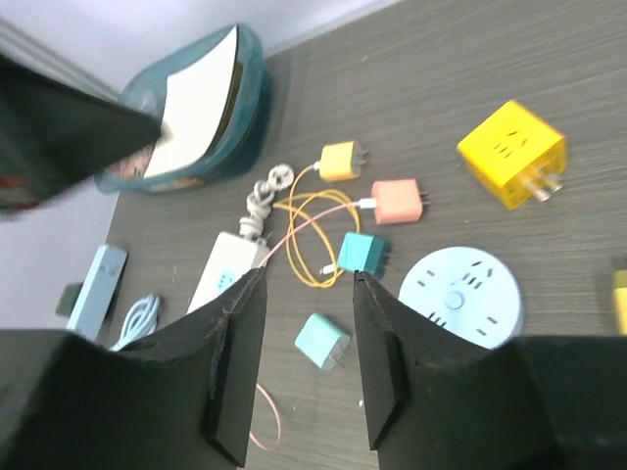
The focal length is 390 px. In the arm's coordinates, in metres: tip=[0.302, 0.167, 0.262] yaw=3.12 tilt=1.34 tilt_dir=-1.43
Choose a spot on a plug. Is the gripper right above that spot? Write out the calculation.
Plug: at (343, 159)
Spot straight below the gripper: (468, 350)
Offset right in the image ≈ -0.101 m
Offset up in the image ≈ 0.219 m
Image right, in the arm's axes = (cos(yaw), sin(yaw)) = (cos(3.12), sin(3.12)) = (-1.000, 0.022)
Image up, in the arm's axes = (-sin(yaw), cos(yaw)) = (-0.022, -1.000)
Move = offset right × image right + offset up × image up = -0.101 × (-1.000, 0.022) + 0.219 × (-0.022, -1.000) = (0.096, -0.221) m
Target = tip + move = (0.302, 0.167) + (0.096, -0.221) = (0.398, -0.054) m
Length of the move = √(0.096² + (-0.221)²) = 0.241 m
Lined up (within 0.02 m)? 0.241 ≥ 0.02, so no
